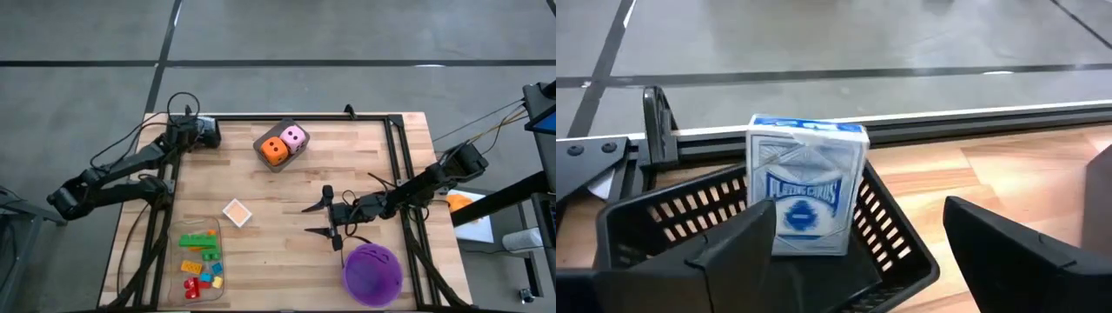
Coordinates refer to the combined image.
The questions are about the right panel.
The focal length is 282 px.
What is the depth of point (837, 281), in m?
0.196
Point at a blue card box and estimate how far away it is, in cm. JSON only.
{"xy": [806, 188], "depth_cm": 17.0}
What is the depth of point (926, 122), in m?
0.288
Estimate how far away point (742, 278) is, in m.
0.077
